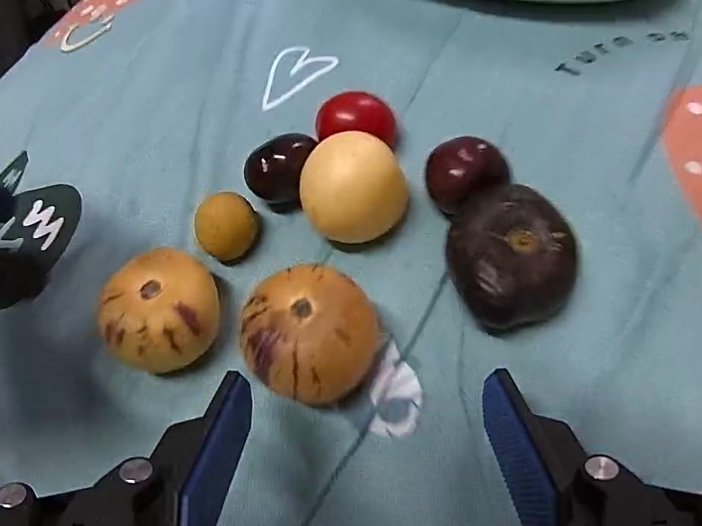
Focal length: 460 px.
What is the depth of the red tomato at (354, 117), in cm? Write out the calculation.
True span ≈ 3.1 cm
Opposite edges: (318, 114), (395, 121)
Span in the image = √((395 − 318)² + (121 − 114)²) = 77 px
Distance = focal length × true span / span in the image = 460 × 3.1 / 77 = 18.5 cm
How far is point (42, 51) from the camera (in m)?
0.35
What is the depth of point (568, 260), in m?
0.13
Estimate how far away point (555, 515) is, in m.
0.07
